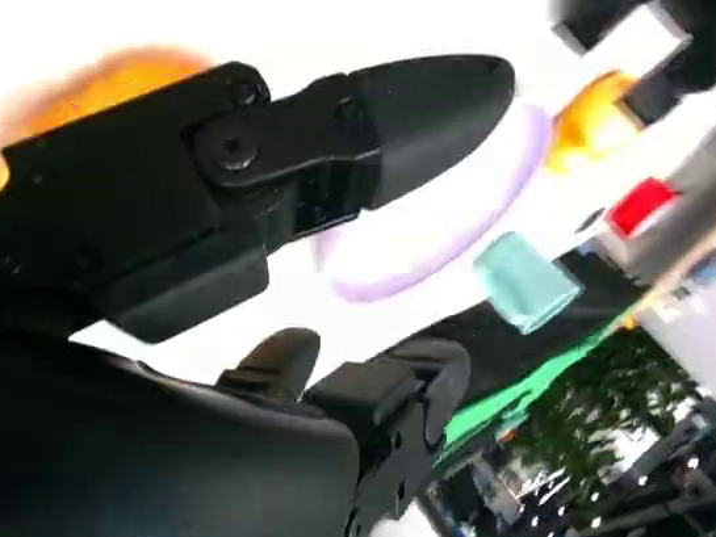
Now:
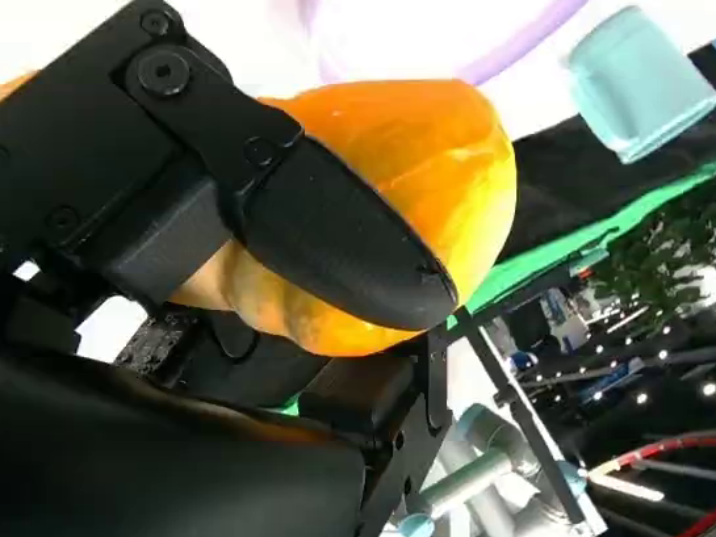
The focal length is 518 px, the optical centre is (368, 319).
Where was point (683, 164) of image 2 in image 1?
[572, 336]
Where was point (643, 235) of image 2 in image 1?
[554, 404]
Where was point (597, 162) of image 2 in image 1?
[505, 335]
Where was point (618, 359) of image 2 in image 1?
[554, 531]
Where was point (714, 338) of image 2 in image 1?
[638, 501]
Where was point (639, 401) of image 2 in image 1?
out of view
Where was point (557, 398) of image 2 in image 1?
out of view
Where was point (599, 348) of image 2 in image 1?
[534, 521]
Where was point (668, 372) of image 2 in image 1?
out of view
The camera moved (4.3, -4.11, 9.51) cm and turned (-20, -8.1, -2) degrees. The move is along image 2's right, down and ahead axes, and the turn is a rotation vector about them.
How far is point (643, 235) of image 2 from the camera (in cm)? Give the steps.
Same point in image 1: (554, 404)
Lens distortion: small
Corrected for the turn = (554, 404) rotated by (20, 8.1, 2) degrees = (643, 229)
Shift in y = 229 − 235 = -6 px, too small to triangulate
Estimated depth ≈ 387.6 cm
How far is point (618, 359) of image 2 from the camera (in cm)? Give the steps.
Same point in image 1: (554, 531)
Lens distortion: small
Corrected for the turn = (554, 531) rotated by (20, 8.1, 2) degrees = (619, 353)
Shift in y = 353 − 359 = -6 px, too small to triangulate
Estimated depth ≈ 520.8 cm
